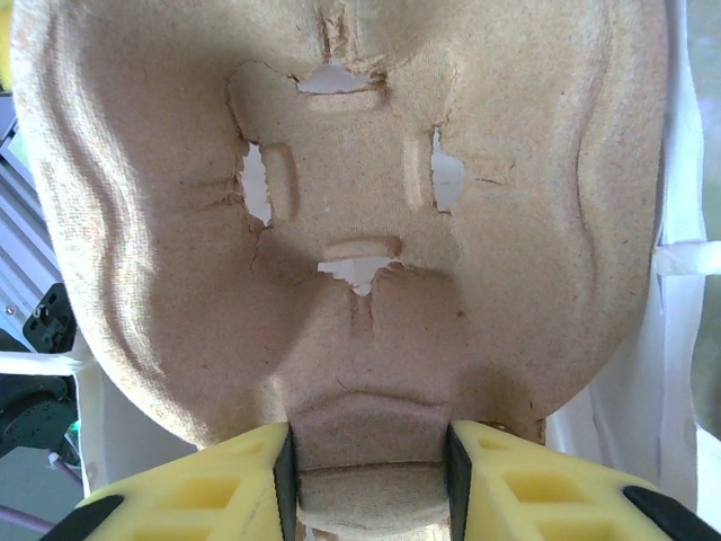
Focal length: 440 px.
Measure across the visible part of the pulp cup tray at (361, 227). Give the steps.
Actual size ≈ 10.7 cm
Edges: (62, 270), (649, 270)
Size in pixels = 649 - 62 = 587 px
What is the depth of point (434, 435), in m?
0.085
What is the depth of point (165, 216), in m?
0.081
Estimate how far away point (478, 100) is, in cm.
8.9
